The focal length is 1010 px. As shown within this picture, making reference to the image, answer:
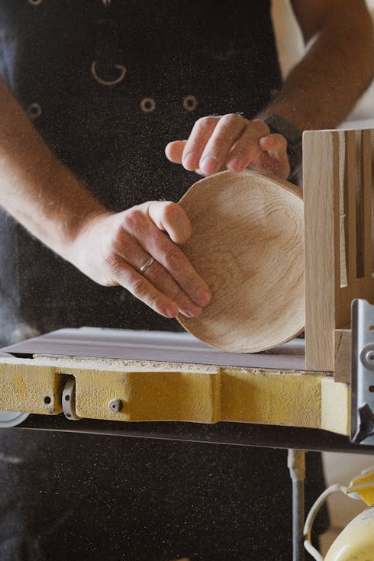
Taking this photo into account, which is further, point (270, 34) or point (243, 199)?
point (270, 34)

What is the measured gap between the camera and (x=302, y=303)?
42.6 inches

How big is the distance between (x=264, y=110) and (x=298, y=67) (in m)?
0.08

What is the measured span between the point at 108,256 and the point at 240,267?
178mm

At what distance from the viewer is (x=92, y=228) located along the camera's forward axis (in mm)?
1299

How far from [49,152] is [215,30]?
0.28 metres

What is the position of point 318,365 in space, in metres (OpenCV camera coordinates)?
(0.13, 0.08, 0.99)

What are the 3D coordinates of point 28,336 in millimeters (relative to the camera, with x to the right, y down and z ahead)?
(-229, 81, 1461)

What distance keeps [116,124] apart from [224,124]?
224 millimetres

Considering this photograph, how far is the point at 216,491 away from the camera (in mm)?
1463

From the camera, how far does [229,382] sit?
100 centimetres

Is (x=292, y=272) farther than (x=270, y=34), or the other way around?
(x=270, y=34)

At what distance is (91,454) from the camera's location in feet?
4.89

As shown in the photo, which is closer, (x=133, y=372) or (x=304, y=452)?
(x=133, y=372)

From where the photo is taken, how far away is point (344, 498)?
4.57 feet

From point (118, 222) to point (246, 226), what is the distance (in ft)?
0.59

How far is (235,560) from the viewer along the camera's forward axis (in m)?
1.46

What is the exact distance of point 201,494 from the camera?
1.47m

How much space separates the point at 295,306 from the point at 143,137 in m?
0.40

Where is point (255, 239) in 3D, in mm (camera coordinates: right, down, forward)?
(75, -45, 1106)

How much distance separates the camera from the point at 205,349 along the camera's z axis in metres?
1.14
